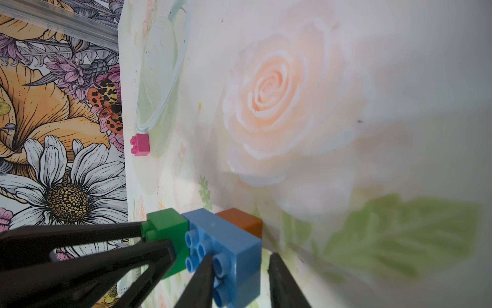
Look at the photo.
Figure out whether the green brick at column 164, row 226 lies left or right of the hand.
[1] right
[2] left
2
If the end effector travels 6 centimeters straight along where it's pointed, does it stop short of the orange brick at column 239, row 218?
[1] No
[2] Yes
1
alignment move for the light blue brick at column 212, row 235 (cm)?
Left by 1.7 centimeters and up by 0.7 centimeters
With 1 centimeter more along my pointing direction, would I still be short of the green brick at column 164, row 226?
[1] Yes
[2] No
1
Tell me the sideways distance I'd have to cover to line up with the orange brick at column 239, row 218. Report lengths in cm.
Left by 0.2 centimeters
